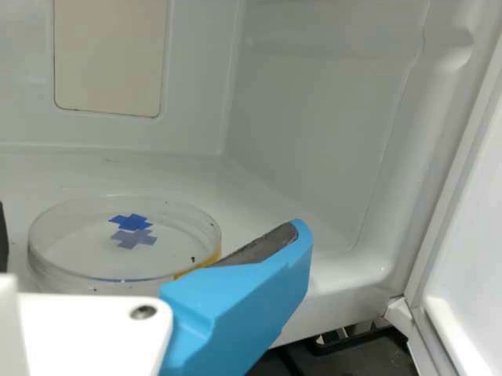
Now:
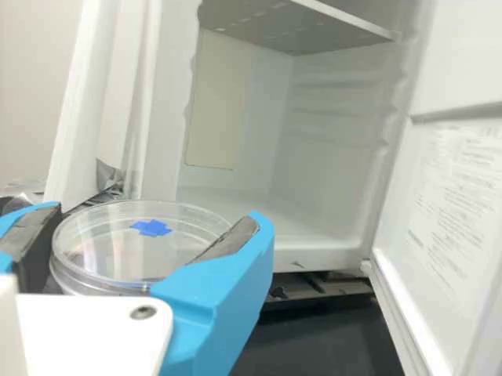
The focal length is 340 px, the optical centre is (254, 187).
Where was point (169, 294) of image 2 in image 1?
on the gripper
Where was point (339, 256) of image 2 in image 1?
[344, 301]
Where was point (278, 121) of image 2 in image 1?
[231, 25]
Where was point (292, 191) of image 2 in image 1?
[258, 152]
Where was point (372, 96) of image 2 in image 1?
out of view
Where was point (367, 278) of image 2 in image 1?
[397, 328]
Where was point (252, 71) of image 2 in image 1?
out of view
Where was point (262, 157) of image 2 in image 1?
[207, 92]
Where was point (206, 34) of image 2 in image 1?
out of view
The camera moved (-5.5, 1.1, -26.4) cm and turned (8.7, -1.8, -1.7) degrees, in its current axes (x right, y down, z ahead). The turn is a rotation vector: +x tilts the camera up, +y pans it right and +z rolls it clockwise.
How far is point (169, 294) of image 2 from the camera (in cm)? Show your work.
In image 1: it moves with the camera, so can't triangulate
Estimated depth ≈ 7.4 cm
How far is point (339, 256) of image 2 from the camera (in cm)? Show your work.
In image 1: (344, 301)
Lens distortion: small
Without the rotation = (344, 301) rotated by (-8.7, 1.8, 1.7) degrees = (358, 366)
Parallax in y = 366 − 256 = 110 px
Pixels from centre = 366 − 187 = 179 px
Depth = (focal length × move down − pixels from centre × move ahead) / parallax = (340 × 1.1 − 179 × (-26.4)) / 110 = (374 − (-4725.6)) / 110 = 5099.6 / 110 = 46.4 cm
